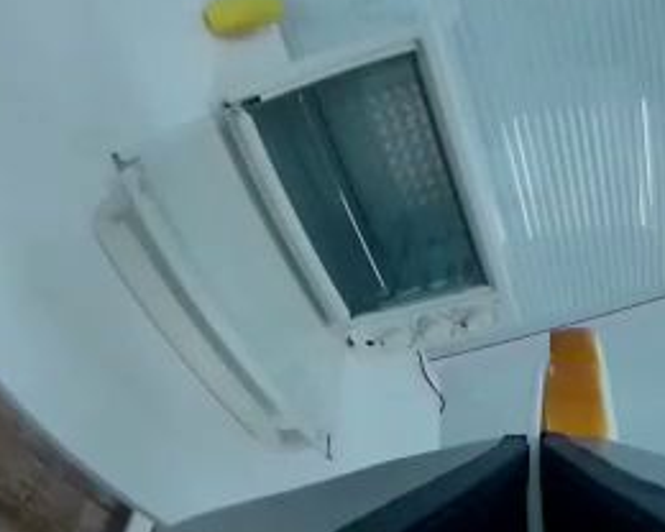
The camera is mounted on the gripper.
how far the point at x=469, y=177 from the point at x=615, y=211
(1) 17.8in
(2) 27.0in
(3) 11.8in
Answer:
1
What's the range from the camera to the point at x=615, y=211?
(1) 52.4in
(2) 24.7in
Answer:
2
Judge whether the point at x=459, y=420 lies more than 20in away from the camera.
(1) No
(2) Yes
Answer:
2
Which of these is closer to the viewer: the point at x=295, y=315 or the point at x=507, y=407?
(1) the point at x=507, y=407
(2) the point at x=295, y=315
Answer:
2
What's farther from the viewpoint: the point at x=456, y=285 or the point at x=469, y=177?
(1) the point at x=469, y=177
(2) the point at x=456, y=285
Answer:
2
